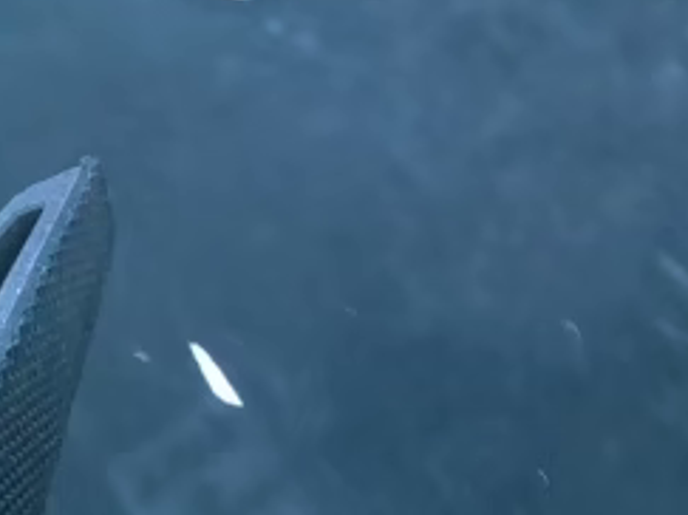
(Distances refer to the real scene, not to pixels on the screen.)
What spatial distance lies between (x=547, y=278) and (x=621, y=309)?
0.073 feet

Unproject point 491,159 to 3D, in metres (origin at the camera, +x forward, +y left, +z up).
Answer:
(0.275, -0.045, 0.029)

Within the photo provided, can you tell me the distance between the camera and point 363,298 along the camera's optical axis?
273 mm

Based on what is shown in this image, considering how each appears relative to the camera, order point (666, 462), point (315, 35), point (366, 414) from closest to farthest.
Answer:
1. point (666, 462)
2. point (366, 414)
3. point (315, 35)

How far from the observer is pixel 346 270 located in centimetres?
27.6

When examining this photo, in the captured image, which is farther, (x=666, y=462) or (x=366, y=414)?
(x=366, y=414)

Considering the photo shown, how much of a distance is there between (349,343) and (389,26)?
0.103 metres

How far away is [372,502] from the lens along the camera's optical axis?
0.846ft

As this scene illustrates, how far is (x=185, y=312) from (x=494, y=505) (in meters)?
0.108

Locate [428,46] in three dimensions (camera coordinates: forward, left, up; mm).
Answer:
(289, -27, 66)

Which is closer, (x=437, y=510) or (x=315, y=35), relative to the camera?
(x=437, y=510)

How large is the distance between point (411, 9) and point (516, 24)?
3.4 cm

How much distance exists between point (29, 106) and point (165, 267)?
80mm

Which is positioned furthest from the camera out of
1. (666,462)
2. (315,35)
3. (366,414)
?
(315,35)

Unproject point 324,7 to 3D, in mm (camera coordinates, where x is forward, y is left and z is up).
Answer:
(300, 6, 82)

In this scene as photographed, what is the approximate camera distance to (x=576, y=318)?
0.847 ft

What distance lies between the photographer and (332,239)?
28.0 centimetres

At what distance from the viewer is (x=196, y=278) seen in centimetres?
28.7

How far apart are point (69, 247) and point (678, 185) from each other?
0.640ft

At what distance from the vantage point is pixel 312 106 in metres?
0.292

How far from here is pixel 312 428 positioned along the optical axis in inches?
10.50

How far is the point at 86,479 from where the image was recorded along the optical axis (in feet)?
0.913
